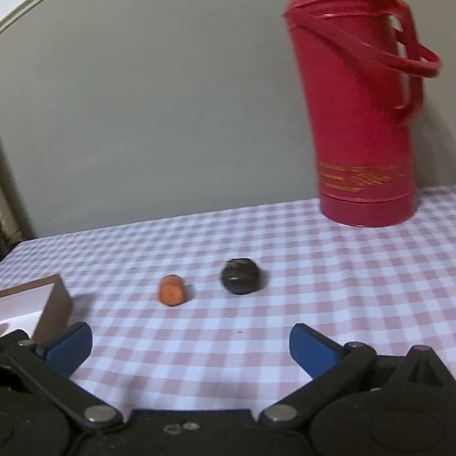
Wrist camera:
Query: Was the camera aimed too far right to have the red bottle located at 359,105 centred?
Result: no
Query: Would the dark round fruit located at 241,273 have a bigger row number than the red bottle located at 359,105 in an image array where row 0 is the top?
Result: yes
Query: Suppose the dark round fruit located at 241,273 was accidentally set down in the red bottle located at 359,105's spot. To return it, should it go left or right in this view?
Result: left
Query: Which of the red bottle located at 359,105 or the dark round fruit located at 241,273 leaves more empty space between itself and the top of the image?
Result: the dark round fruit
